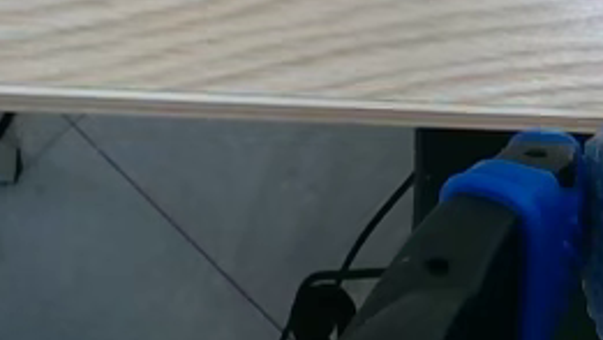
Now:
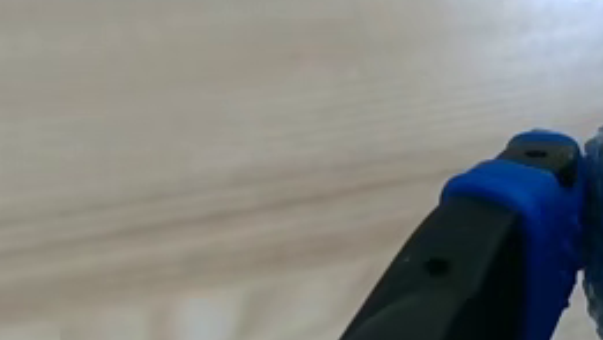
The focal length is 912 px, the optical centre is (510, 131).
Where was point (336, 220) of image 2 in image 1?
out of view
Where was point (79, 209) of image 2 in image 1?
out of view
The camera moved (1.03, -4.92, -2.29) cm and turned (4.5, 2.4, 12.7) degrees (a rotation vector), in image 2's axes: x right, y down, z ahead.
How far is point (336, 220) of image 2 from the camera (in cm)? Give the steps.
Same point in image 1: out of view, so can't triangulate
Depth by eye ~ 18.4 cm
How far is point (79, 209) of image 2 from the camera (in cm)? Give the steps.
Same point in image 1: out of view, so can't triangulate
Depth by eye ~ 17.6 cm
